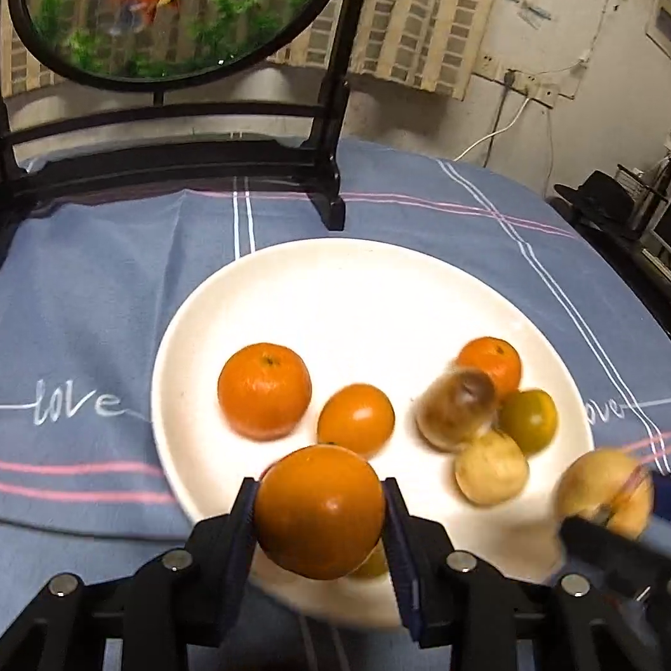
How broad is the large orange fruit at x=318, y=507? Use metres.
About 0.035 metres.
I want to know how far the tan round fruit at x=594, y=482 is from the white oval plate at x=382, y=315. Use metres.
About 0.187 metres.
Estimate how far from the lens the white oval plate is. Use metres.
About 0.265 metres.
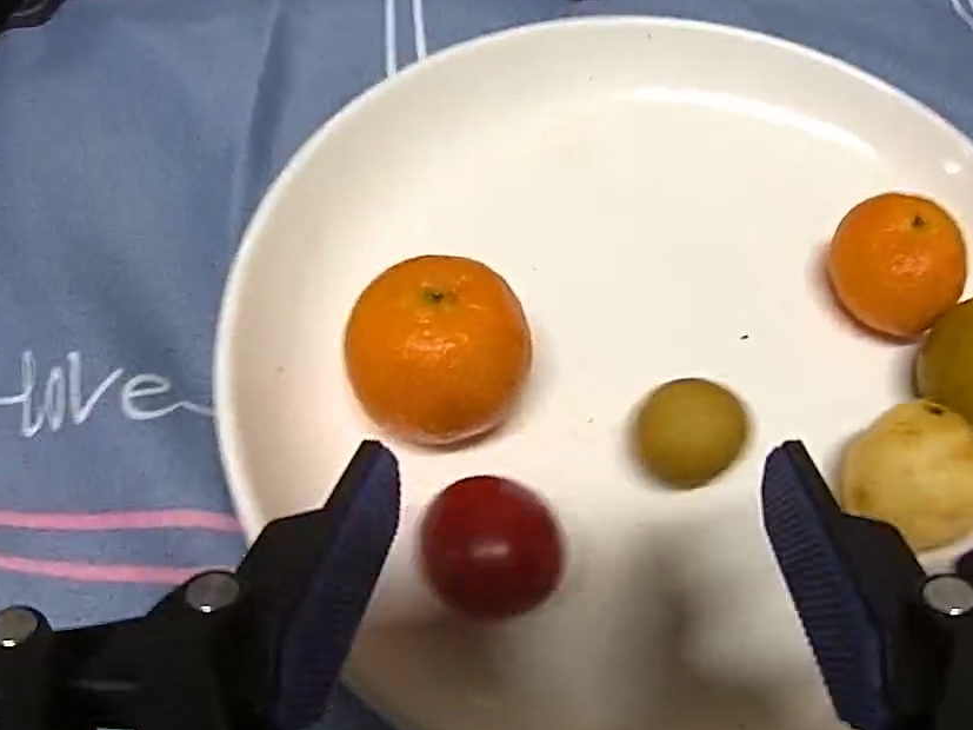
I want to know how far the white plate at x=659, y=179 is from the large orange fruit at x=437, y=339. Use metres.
About 0.114 metres.
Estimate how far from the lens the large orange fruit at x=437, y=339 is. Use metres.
About 0.157 metres.
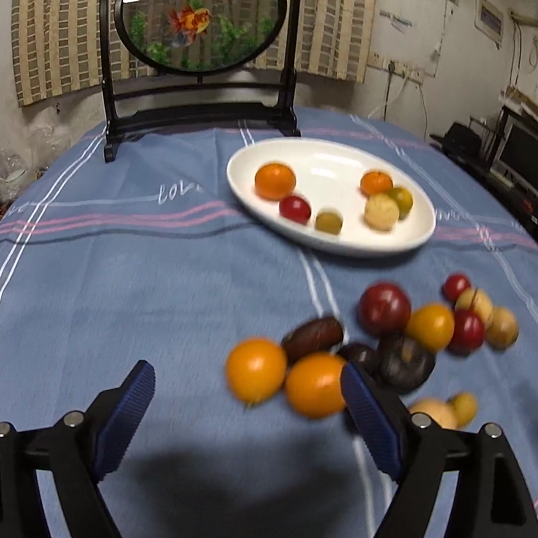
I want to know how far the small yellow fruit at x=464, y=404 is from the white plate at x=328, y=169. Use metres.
About 0.341 metres.
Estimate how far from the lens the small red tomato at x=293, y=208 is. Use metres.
About 0.253 metres.
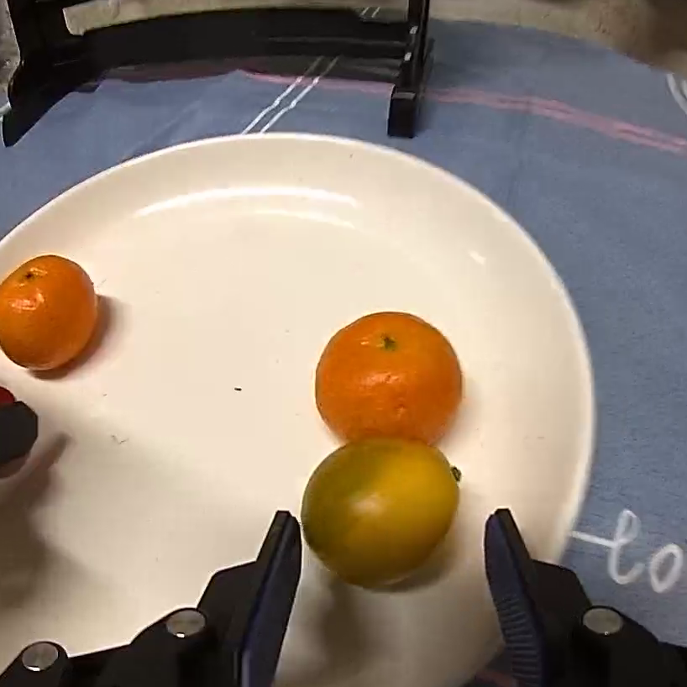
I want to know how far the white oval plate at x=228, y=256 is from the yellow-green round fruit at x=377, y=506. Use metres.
About 0.143 metres.
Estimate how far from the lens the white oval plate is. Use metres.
About 0.209 metres.
